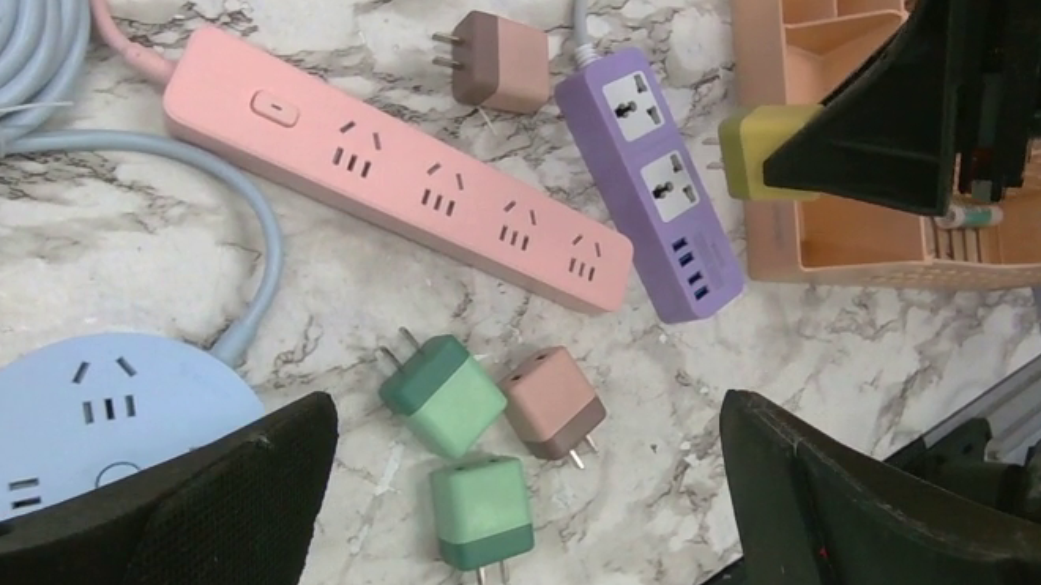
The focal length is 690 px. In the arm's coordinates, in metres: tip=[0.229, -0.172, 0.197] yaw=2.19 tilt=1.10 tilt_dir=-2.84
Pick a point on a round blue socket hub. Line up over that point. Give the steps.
Round blue socket hub: at (111, 399)
Spot straight below the gripper: (319, 409)
Offset right in the picture: about -0.080 m
Offset up in the picture: about 0.004 m
Picture right, in the arm's axes = (cos(yaw), sin(yaw)) = (cos(2.19), sin(2.19)) = (-0.580, 0.814)
Picture up, in the arm's axes = (-sin(yaw), cos(yaw)) = (-0.814, -0.580)
Move = offset right * picture right + offset up * picture up = -0.080 * (-0.580, 0.814) + 0.004 * (-0.814, -0.580) = (0.043, -0.067) m
Target = tip + move = (0.229, -0.172) + (0.043, -0.067) = (0.272, -0.239) m
Length of the move = sqrt(0.043^2 + (-0.067)^2) = 0.080 m
Lined up already (within 0.02 m)? 0.080 >= 0.02, so no
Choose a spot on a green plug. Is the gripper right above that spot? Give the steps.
Green plug: at (478, 489)
Spot straight below the gripper: (319, 409)
Offset right in the picture: about 0.067 m
Offset up in the picture: about -0.037 m
Picture right, in the arm's axes = (cos(yaw), sin(yaw)) = (cos(2.19), sin(2.19)) = (-0.580, 0.814)
Picture up, in the arm's axes = (-sin(yaw), cos(yaw)) = (-0.814, -0.580)
Move = offset right * picture right + offset up * picture up = 0.067 * (-0.580, 0.814) + (-0.037) * (-0.814, -0.580) = (-0.009, 0.076) m
Target = tip + move = (0.229, -0.172) + (-0.009, 0.076) = (0.220, -0.096) m
Length of the move = sqrt((-0.009)^2 + 0.076^2) = 0.077 m
Lined up (within 0.02 m)? 0.077 >= 0.02, so no
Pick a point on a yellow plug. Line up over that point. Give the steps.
Yellow plug: at (757, 130)
Spot straight below the gripper: (319, 409)
Offset right in the picture: about 0.164 m
Offset up in the picture: about 0.129 m
Picture right, in the arm's axes = (cos(yaw), sin(yaw)) = (cos(2.19), sin(2.19)) = (-0.580, 0.814)
Picture up, in the arm's axes = (-sin(yaw), cos(yaw)) = (-0.814, -0.580)
Move = offset right * picture right + offset up * picture up = 0.164 * (-0.580, 0.814) + 0.129 * (-0.814, -0.580) = (-0.200, 0.059) m
Target = tip + move = (0.229, -0.172) + (-0.200, 0.059) = (0.029, -0.113) m
Length of the move = sqrt((-0.200)^2 + 0.059^2) = 0.209 m
Lined up already (within 0.02 m)? 0.209 >= 0.02, so no
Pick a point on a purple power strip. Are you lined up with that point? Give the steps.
Purple power strip: at (608, 98)
Spot straight below the gripper: (319, 409)
Offset right in the picture: about 0.138 m
Offset up in the picture: about 0.169 m
Picture right, in the arm's axes = (cos(yaw), sin(yaw)) = (cos(2.19), sin(2.19)) = (-0.580, 0.814)
Picture up, in the arm's axes = (-sin(yaw), cos(yaw)) = (-0.814, -0.580)
Move = offset right * picture right + offset up * picture up = 0.138 * (-0.580, 0.814) + 0.169 * (-0.814, -0.580) = (-0.218, 0.014) m
Target = tip + move = (0.229, -0.172) + (-0.218, 0.014) = (0.011, -0.158) m
Length of the move = sqrt((-0.218)^2 + 0.014^2) = 0.218 m
Lined up (within 0.02 m)? 0.218 >= 0.02, so no
